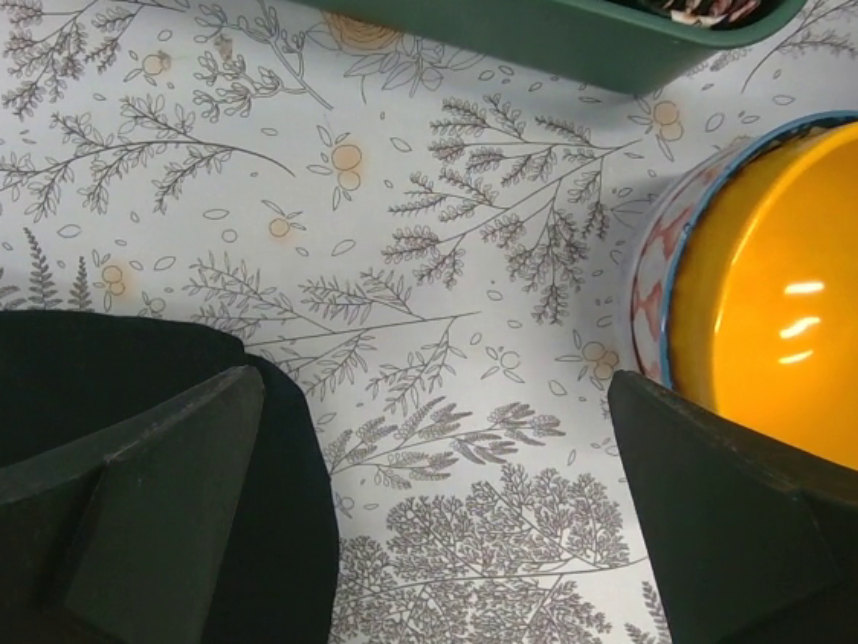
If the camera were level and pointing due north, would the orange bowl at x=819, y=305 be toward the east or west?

east

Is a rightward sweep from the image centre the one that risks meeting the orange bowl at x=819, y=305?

yes

